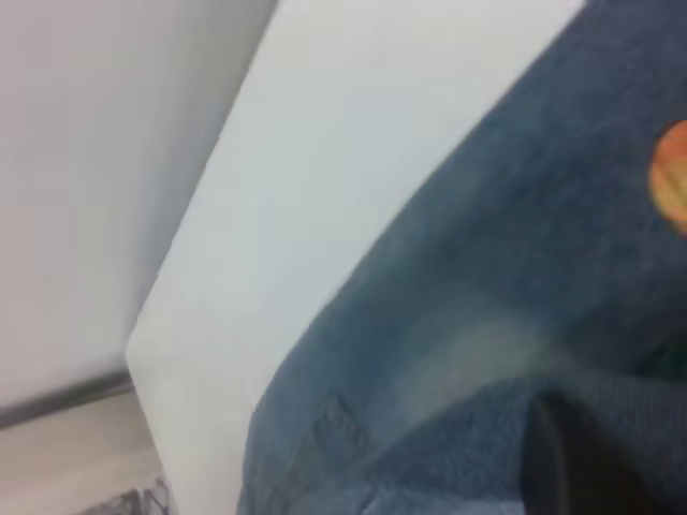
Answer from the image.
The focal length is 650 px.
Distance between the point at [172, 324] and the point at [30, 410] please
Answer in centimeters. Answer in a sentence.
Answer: As the crow flies, the point at [172, 324] to the point at [30, 410] is 51.2 cm.
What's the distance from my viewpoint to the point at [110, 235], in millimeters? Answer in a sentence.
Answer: Along the camera's viewing axis, the point at [110, 235] is 544 mm out.
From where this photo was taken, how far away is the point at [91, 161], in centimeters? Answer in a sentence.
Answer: The point at [91, 161] is at a depth of 42.8 cm.
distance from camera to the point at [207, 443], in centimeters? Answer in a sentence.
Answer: The point at [207, 443] is at a depth of 66.1 cm.
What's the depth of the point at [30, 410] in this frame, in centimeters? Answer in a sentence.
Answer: Along the camera's viewing axis, the point at [30, 410] is 101.3 cm out.
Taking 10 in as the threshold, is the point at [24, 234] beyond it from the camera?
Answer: yep
